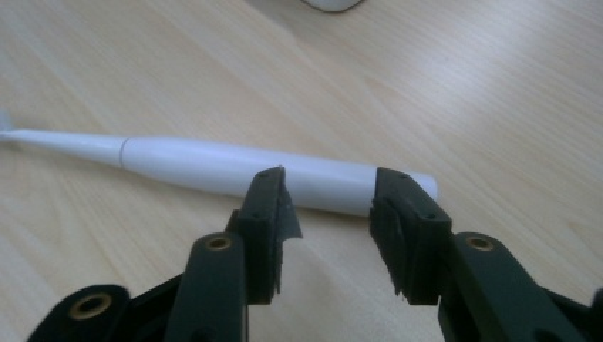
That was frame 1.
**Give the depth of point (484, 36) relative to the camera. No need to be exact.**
26 centimeters

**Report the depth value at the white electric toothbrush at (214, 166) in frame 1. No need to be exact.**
14 centimeters

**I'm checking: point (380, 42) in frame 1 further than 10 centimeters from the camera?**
yes

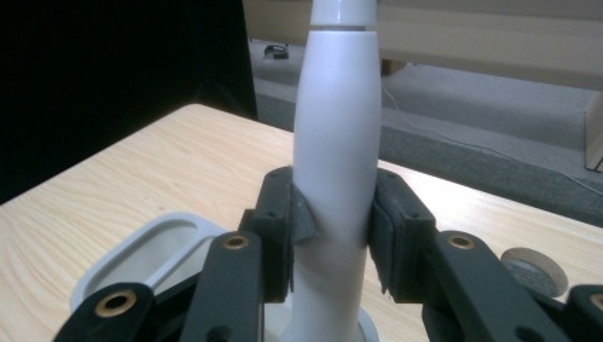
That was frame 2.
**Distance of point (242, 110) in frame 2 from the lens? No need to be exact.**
140 centimeters

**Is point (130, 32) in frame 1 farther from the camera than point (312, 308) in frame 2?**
yes

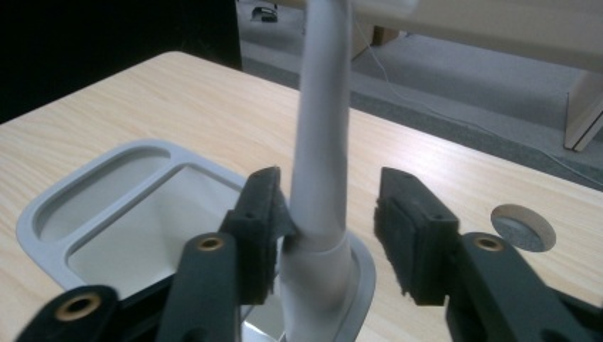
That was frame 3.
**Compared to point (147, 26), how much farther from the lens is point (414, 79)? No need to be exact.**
67 centimeters

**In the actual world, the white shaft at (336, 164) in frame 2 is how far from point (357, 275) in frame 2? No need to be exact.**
4 centimeters

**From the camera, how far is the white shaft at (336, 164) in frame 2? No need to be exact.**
8 centimeters

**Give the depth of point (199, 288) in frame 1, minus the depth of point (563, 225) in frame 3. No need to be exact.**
-21 centimeters

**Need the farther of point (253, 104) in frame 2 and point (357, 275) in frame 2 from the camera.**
point (253, 104) in frame 2

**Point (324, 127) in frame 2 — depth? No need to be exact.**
8 centimeters

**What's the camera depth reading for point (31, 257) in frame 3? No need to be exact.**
12 centimeters

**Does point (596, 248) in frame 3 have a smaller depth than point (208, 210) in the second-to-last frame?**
yes

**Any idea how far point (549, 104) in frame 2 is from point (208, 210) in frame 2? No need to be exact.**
198 centimeters

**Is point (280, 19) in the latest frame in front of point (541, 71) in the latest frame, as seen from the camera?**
no

